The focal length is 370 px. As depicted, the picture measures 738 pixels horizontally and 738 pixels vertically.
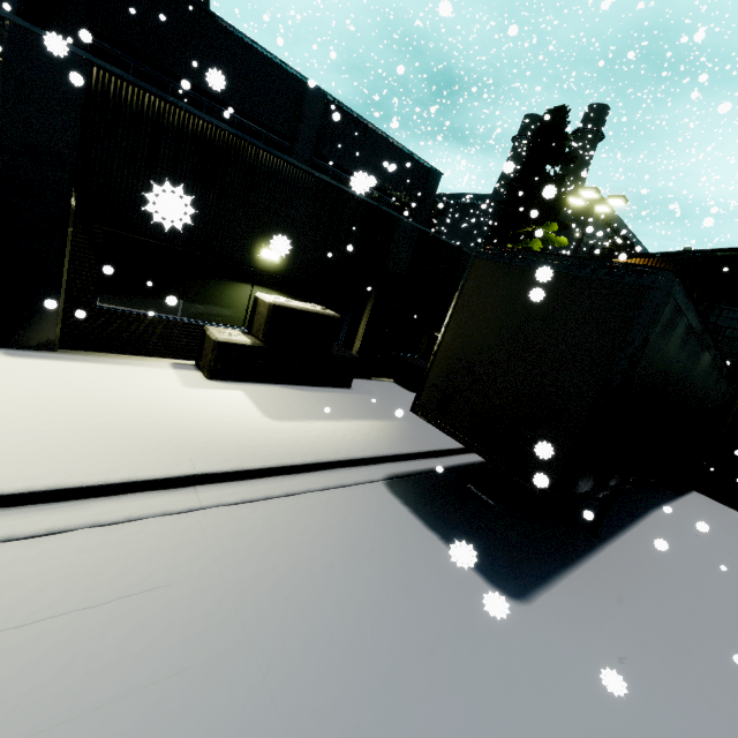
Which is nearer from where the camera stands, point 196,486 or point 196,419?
point 196,486

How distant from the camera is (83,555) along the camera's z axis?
3.49m

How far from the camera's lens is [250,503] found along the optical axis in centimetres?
493

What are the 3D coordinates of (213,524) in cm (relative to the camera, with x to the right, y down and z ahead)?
(-184, 184, 437)

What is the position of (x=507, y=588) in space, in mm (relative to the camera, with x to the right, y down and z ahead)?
(1825, 2886, 4848)

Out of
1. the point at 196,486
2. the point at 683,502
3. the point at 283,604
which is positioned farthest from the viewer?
the point at 683,502

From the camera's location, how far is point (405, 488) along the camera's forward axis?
655 cm

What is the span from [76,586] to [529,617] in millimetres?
4787

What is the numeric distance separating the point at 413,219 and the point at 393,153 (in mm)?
3560

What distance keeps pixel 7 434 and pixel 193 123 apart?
6.21 m

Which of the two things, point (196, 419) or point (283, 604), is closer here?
point (283, 604)

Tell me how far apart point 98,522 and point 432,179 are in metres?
21.9

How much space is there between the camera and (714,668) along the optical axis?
4.59m

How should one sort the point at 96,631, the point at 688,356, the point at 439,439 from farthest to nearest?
the point at 439,439 > the point at 688,356 > the point at 96,631

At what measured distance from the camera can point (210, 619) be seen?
3.27 meters

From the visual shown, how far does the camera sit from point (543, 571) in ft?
17.8

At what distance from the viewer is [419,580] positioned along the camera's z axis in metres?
4.49

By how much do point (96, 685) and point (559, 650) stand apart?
4.41m

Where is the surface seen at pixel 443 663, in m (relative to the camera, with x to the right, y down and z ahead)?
(0.71, 2.82, 3.53)

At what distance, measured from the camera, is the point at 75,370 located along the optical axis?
6457mm

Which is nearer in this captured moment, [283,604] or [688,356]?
[283,604]

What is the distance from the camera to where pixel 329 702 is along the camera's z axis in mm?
2920

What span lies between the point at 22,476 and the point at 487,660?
5.08 metres
